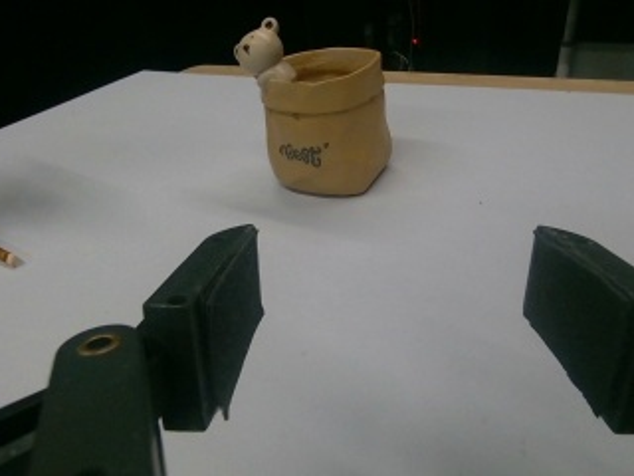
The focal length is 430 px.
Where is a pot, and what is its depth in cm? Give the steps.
Position in the image: (325, 123)
Endpoints: (265, 130), (385, 116)
Size in the image = √((385 - 265)² + (130 - 116)²) = 121 px
Actual size ≈ 7.7 cm
Depth = focal length × actual size / size in the image = 430 × 7.7 / 121 = 27.4 cm
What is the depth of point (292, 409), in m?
0.17
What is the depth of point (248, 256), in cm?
9.3
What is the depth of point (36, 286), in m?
0.25
